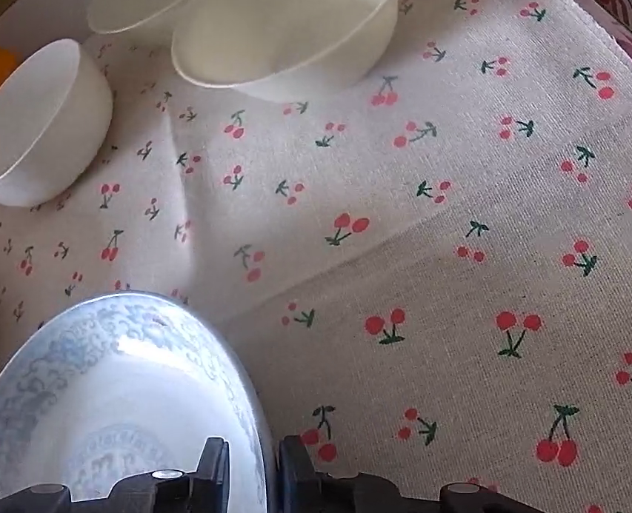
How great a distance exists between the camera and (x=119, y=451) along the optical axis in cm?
17.2

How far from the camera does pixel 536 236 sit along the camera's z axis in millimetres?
170

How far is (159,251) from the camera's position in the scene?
0.245 metres

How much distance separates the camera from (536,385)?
150 millimetres

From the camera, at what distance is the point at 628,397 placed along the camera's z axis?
0.136 meters

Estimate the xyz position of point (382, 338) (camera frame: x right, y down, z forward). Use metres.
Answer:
(0.022, 0.027, 0.180)

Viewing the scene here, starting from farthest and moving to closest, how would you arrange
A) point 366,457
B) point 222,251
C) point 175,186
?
point 175,186 → point 222,251 → point 366,457

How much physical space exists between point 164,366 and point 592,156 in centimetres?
16.2

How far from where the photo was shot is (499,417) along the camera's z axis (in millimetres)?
152

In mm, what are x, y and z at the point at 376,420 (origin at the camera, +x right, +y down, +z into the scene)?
(20, 51, 168)

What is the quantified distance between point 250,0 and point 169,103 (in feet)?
0.242

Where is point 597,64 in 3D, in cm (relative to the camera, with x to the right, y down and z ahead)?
(10.8, -7.5, 18.3)

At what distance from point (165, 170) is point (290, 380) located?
0.135 m

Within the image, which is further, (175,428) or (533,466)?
(175,428)

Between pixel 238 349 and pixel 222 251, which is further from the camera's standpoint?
pixel 222 251

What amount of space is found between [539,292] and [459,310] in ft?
0.087

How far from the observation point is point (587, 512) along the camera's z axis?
12.8 cm

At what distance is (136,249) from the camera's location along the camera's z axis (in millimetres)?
255

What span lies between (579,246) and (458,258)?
0.041 meters

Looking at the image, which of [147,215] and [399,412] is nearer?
[399,412]

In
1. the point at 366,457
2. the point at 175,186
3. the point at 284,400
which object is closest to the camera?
the point at 366,457

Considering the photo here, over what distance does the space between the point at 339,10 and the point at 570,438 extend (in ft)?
0.714

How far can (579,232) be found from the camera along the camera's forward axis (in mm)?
163
